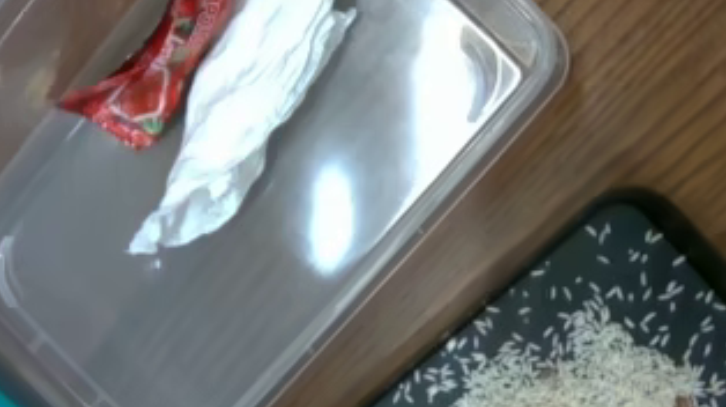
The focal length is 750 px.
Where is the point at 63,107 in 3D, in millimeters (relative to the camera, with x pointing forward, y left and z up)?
(384, 148, 48)

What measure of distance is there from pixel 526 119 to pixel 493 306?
9.5 centimetres

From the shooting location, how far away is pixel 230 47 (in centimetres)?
35.7

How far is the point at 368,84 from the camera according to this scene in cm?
38.1

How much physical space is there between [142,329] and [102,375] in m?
0.04

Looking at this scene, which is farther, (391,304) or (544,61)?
(391,304)

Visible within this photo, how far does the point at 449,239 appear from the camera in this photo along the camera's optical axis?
0.38 m

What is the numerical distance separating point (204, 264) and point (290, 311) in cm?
5.2

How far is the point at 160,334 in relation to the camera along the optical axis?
41.4cm

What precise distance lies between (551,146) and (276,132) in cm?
14.1

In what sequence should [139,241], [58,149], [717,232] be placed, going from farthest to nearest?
1. [58,149]
2. [139,241]
3. [717,232]

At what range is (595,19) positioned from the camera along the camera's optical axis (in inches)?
14.12

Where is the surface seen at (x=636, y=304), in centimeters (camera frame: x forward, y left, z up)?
(35.7, -13.4, -4.9)

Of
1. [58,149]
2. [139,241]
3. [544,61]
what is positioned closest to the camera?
[544,61]

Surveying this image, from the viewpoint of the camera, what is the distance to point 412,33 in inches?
14.72

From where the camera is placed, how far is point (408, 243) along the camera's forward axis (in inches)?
15.06

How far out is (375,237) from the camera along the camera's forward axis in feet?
1.27

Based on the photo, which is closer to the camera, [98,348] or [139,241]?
[139,241]

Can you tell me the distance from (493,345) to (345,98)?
14.6cm

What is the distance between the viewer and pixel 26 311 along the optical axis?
431mm

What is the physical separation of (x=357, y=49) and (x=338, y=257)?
0.350 ft

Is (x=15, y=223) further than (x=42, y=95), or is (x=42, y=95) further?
(x=15, y=223)

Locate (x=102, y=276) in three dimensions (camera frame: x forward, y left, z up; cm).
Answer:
(42.0, 14.0, -4.0)
